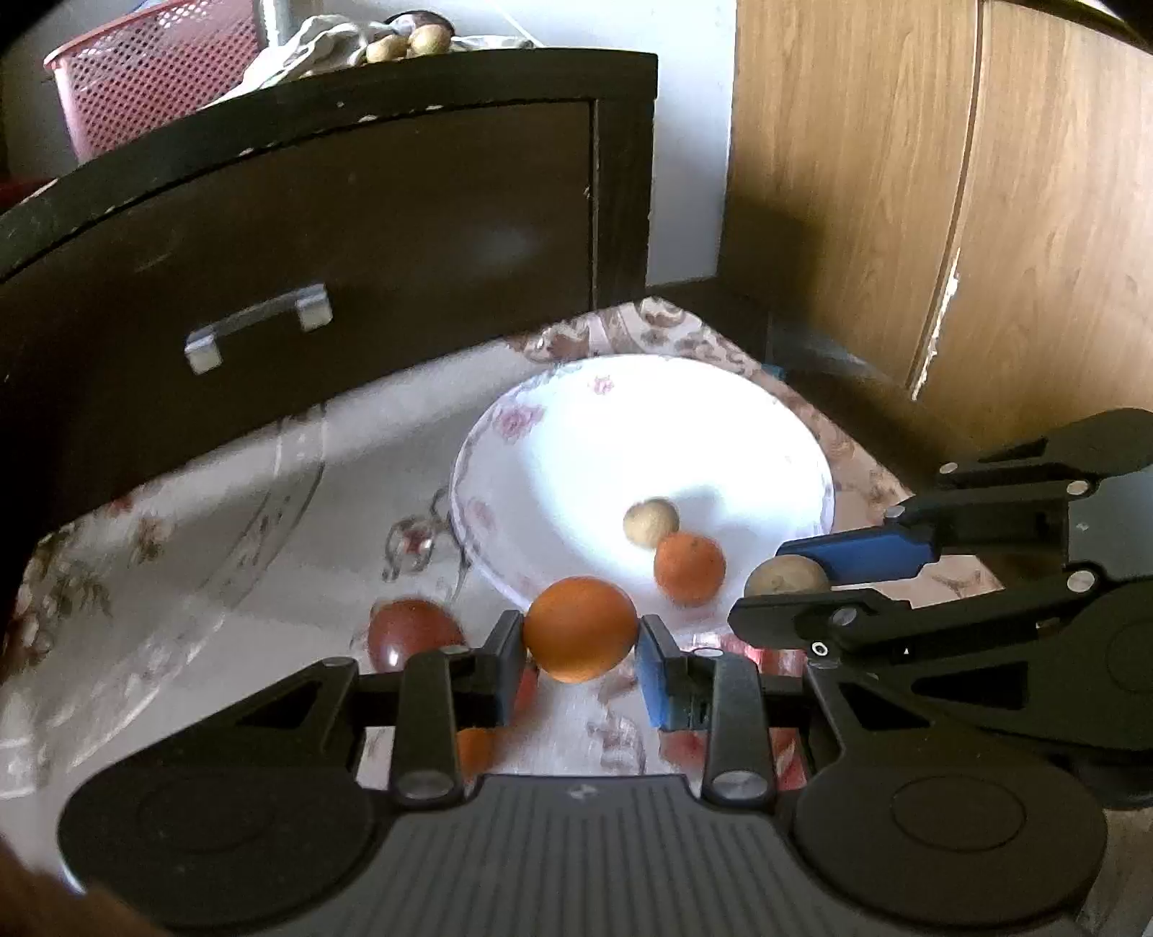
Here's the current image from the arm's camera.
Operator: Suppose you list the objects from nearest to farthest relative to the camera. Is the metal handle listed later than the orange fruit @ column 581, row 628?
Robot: Yes.
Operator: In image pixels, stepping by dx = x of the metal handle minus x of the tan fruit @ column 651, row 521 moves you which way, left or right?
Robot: Left.
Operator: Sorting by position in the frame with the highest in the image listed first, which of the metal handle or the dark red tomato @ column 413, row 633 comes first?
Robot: The metal handle.
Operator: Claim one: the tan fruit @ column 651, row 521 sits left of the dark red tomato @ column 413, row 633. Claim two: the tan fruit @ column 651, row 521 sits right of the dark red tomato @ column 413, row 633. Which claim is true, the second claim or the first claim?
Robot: The second claim.
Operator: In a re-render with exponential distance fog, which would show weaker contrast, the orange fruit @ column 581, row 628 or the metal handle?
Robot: The metal handle.
